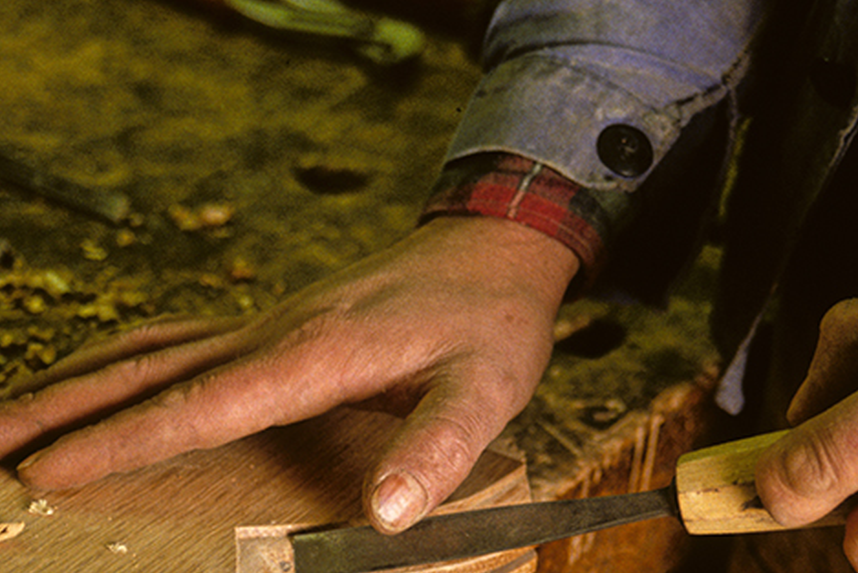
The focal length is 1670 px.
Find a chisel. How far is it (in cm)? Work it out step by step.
Position in the image: (529, 526)
Edges: (293, 564), (836, 515)
Span in the image = √((836 - 293)² + (564 - 515)²) = 545 px
Physical span ≈ 18.8 cm
Depth = focal length · physical span / span in the image = 1670 · 18.8 / 545 = 57.6 cm
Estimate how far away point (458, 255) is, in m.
0.644
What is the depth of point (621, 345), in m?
0.786
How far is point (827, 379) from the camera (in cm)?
59.8
